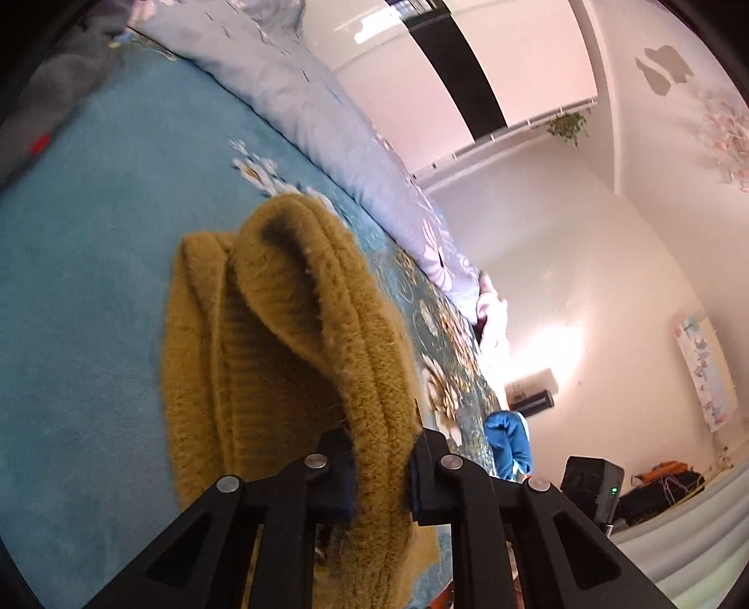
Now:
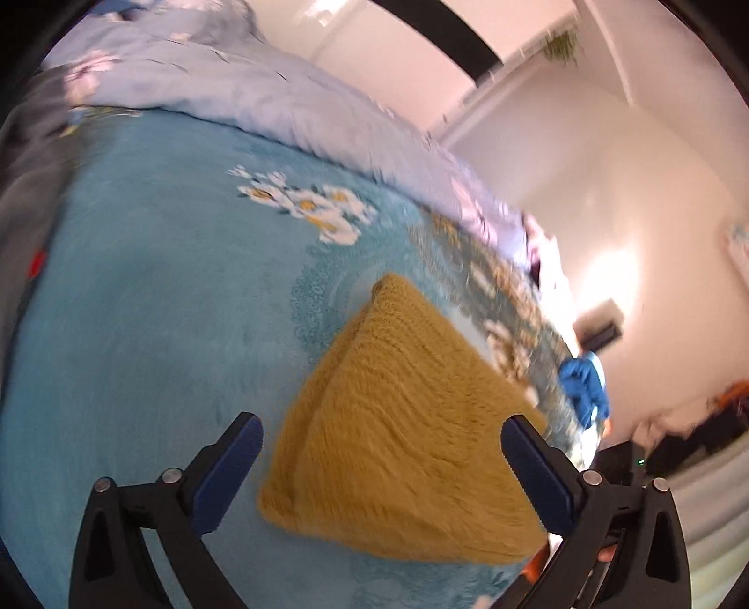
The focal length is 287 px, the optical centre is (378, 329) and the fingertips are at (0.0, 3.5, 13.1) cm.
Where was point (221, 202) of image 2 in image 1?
[214, 164]
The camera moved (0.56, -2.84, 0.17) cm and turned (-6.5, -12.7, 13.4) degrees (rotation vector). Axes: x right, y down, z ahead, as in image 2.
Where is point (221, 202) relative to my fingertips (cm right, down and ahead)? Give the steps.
Match in image 1: (214, 164)
Lens distortion: too large to triangulate
Depth by eye ~ 24.7 cm
Right of the camera ~ -16.5 cm
Down from the camera ~ -13.3 cm
From the fingertips = (right, down, depth) - fingertips = (-16.5, -13.3, 24.7) - (0.0, 3.5, 13.1) = (-16.5, -16.8, 11.6) cm
Is that point where the fingertips would close? no
